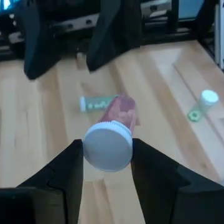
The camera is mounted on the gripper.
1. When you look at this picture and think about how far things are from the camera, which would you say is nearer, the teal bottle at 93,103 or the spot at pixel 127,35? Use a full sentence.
Comparing the teal bottle at 93,103 with the spot at pixel 127,35, the nearer to the camera is the spot at pixel 127,35.
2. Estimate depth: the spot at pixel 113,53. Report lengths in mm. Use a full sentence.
Judging by eye, the spot at pixel 113,53 is 172 mm from the camera.
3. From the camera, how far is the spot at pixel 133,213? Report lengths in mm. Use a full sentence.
The camera sees the spot at pixel 133,213 at a depth of 283 mm.
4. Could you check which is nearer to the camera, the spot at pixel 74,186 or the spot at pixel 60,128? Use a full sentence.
Of the spot at pixel 74,186 and the spot at pixel 60,128, the camera is closer to the spot at pixel 74,186.
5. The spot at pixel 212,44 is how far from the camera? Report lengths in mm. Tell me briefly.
The depth of the spot at pixel 212,44 is 526 mm.
